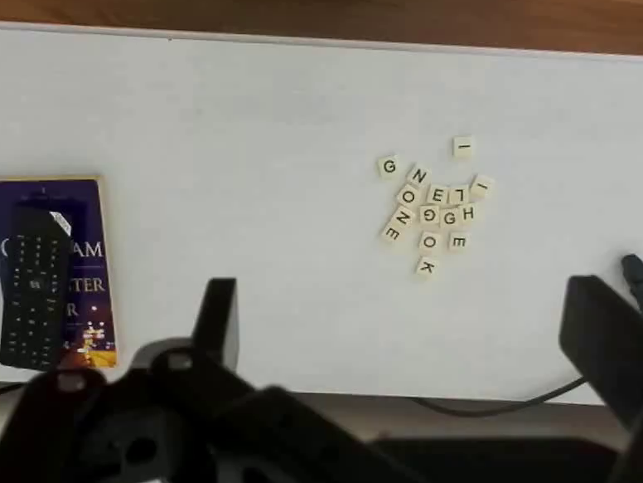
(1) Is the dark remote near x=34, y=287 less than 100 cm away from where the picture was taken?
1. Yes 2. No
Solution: 1.
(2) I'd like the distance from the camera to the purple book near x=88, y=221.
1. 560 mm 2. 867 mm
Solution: 1.
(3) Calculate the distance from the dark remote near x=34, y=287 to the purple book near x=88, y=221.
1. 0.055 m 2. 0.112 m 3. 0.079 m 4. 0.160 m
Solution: 3.
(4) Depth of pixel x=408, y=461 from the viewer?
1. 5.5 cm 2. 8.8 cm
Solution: 2.
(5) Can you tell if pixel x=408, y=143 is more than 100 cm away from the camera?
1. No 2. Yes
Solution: 1.
